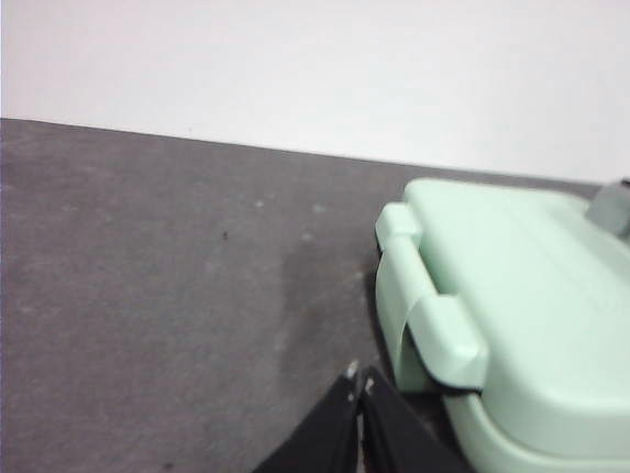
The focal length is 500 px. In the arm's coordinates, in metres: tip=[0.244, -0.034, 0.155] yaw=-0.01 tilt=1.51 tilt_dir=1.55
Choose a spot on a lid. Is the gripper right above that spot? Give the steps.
Lid: pixel (592, 363)
Where the gripper would land: below the picture
Offset right in the picture ≈ 0.113 m
Offset up in the picture ≈ 0.092 m
Picture right, in the arm's axes = (cos(yaw), sin(yaw)) = (cos(-0.01), sin(-0.01)) = (1.000, -0.010)
Picture up, in the arm's axes = (-sin(yaw), cos(yaw)) = (0.010, 1.000)
Move = offset right × picture right + offset up × picture up = 0.113 × (1.000, -0.010) + 0.092 × (0.010, 1.000) = (0.114, 0.091) m
Target = tip + move = (0.244, -0.034) + (0.114, 0.091) = (0.358, 0.057) m
Distance to move = √(0.114² + 0.091²) = 0.146 m
Lined up (within 0.02 m)? 0.146 ≥ 0.02, so no
